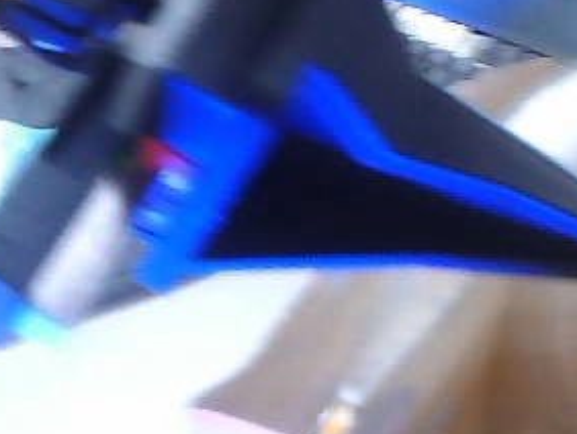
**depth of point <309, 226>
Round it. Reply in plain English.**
Its depth is about 6 inches.

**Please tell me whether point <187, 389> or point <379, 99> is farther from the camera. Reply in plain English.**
Probably point <187, 389>.

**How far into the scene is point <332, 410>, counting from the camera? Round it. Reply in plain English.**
Approximately 9 inches.

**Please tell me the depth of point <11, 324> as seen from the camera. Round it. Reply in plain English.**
Approximately 5 inches.

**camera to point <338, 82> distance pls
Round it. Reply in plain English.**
Roughly 5 inches from the viewpoint.

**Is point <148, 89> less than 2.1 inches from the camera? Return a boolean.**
false

